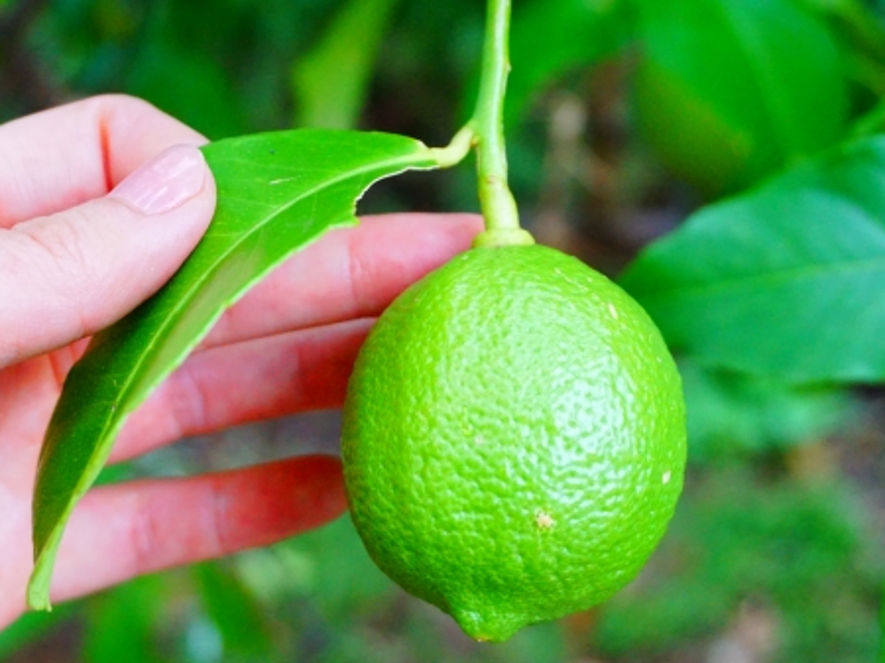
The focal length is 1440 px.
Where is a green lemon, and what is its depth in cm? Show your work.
Pixel: (512, 439)
Edges: (492, 640), (531, 246)
Apparent size = sqrt((531 - 492)^2 + (640 - 246)^2) = 396 px
True size: about 6.7 cm
Distance from the camera = focal length * true size / apparent size = 1440 * 6.7 / 396 = 24.4 cm
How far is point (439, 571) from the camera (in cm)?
24.5
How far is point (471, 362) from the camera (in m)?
0.241
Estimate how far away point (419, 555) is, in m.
0.245
